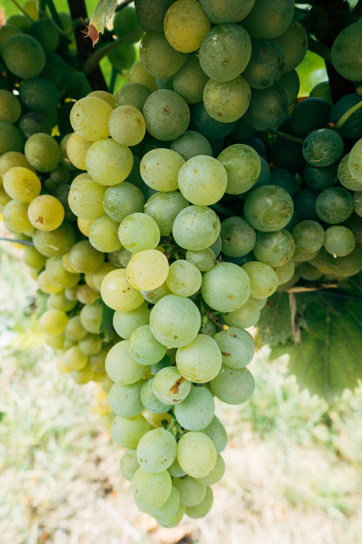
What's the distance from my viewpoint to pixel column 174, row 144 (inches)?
It's about 6.4 inches away.
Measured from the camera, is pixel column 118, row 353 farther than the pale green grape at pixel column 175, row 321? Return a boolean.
true
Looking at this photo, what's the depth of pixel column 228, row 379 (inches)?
Its depth is about 6.6 inches.
